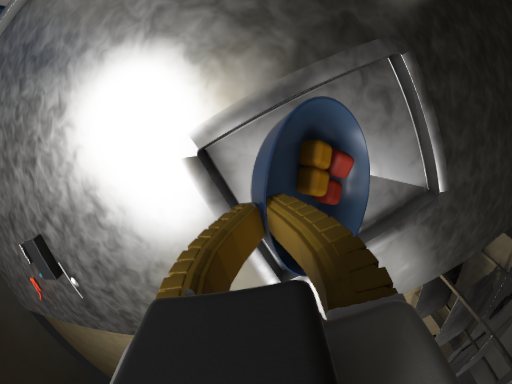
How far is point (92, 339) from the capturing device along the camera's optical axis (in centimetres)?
229.9

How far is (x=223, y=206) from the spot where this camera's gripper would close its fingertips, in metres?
0.23

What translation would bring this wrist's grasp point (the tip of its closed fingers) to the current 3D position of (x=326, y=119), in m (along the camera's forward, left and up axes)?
(0.054, -0.073, 0.100)

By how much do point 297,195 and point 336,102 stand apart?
0.11 metres

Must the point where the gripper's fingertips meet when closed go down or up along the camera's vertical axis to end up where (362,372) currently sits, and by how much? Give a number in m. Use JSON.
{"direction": "down", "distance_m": 0.016}

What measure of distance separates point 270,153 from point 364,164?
0.544 ft

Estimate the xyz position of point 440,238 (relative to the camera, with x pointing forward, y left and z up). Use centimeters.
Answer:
(47.9, -57.3, -14.4)

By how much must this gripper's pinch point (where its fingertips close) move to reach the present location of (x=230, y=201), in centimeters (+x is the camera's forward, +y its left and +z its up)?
(23.4, 5.4, 0.1)

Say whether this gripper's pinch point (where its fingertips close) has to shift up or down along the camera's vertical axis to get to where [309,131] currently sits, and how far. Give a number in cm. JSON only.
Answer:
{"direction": "up", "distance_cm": 8.7}

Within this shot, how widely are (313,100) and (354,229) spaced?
0.17m

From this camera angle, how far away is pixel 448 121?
0.37 metres

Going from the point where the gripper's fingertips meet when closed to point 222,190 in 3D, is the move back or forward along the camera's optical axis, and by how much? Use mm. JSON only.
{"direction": "forward", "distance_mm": 221}

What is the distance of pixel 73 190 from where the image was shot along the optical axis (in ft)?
1.43

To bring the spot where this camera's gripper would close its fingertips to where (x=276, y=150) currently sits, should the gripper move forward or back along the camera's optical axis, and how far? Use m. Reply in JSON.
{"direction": "forward", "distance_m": 0.043}

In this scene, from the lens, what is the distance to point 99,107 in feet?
1.21

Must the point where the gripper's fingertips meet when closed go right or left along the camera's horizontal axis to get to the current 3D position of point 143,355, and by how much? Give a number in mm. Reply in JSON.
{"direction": "left", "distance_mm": 23}

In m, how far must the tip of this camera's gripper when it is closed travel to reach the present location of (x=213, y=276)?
0.08

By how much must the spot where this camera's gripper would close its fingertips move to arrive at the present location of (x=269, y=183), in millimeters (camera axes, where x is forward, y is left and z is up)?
(44, -7, 27)

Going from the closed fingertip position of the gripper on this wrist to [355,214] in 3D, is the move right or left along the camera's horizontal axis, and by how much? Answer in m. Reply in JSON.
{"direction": "right", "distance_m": 0.124}

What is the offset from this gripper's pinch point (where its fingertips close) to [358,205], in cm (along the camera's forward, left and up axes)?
(9.1, -12.9, 0.1)
